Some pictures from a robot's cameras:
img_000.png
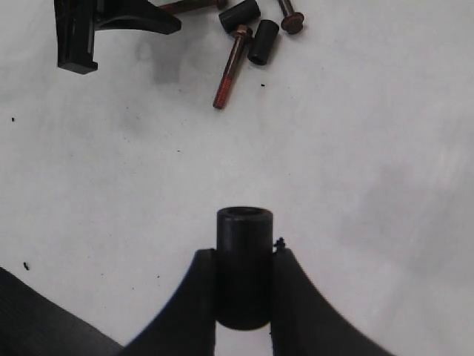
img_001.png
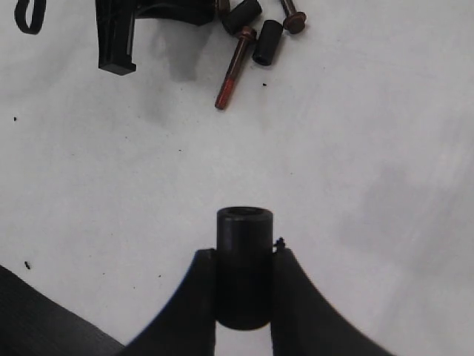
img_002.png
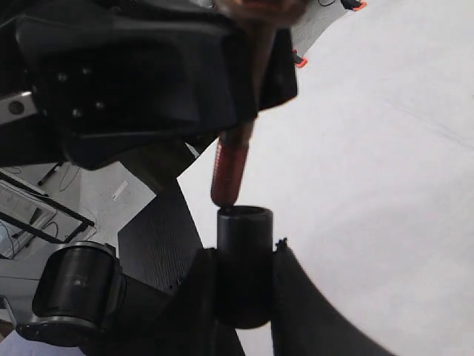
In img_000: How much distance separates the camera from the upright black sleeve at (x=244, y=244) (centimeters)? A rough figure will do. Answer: It's about 10 cm away.
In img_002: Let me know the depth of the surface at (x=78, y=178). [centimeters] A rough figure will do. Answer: Roughly 344 cm.
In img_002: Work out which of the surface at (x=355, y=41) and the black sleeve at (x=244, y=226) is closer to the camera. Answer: The black sleeve at (x=244, y=226).
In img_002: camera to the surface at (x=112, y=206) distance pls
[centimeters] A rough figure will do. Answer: About 262 cm.
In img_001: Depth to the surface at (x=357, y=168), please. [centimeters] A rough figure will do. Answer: The camera is 30 cm from the surface at (x=357, y=168).
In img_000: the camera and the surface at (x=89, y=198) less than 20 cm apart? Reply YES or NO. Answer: NO.
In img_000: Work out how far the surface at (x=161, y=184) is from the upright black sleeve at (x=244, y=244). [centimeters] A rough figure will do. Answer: They're about 23 cm apart.
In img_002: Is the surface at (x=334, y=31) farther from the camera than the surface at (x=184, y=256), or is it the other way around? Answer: The surface at (x=334, y=31), I'd say.
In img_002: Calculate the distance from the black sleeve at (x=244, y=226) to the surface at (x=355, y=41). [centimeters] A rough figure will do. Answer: Around 53 cm.
